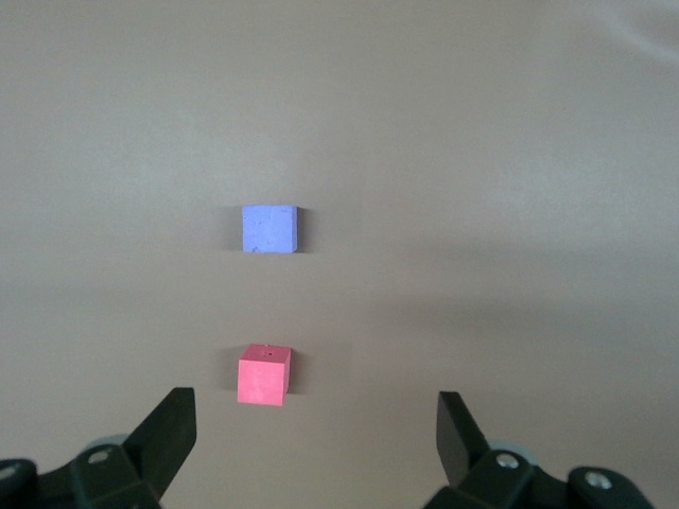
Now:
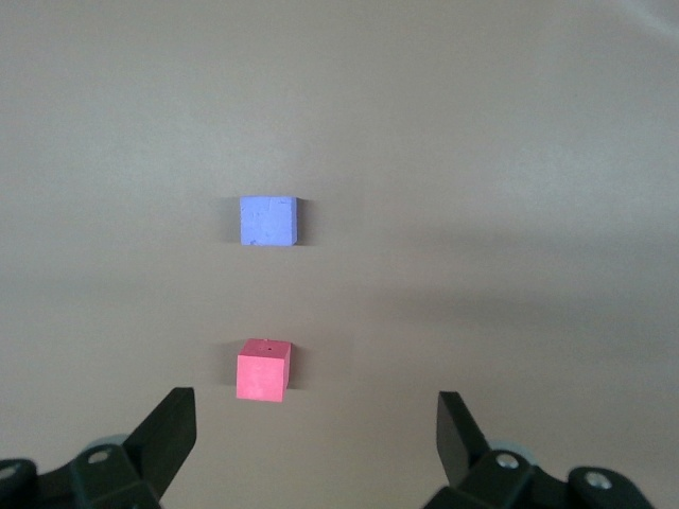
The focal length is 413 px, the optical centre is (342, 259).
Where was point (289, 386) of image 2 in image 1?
[289, 390]
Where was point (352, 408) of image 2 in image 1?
[351, 412]
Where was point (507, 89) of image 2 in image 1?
[499, 103]
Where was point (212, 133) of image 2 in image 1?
[216, 144]
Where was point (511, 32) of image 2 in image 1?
[503, 48]
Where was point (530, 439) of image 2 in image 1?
[526, 443]
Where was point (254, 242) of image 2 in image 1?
[255, 249]
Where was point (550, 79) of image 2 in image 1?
[540, 93]
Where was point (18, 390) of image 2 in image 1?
[23, 395]
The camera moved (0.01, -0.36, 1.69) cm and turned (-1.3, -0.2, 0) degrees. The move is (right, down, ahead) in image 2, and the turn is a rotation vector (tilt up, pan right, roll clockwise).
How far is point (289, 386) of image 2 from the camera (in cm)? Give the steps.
Same point in image 1: (289, 390)
Lens distortion: small
Corrected for the turn = (289, 390) rotated by (1.3, 0.2, 0) degrees = (291, 380)
Parallax in y = 380 - 386 = -6 px, too small to triangulate
Estimated depth ≈ 58.7 cm
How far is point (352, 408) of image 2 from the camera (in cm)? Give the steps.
Same point in image 1: (351, 412)
Lens distortion: small
Corrected for the turn = (351, 412) rotated by (1.3, 0.2, 0) degrees = (352, 401)
Parallax in y = 401 - 408 = -7 px, too small to triangulate
Estimated depth ≈ 59.1 cm
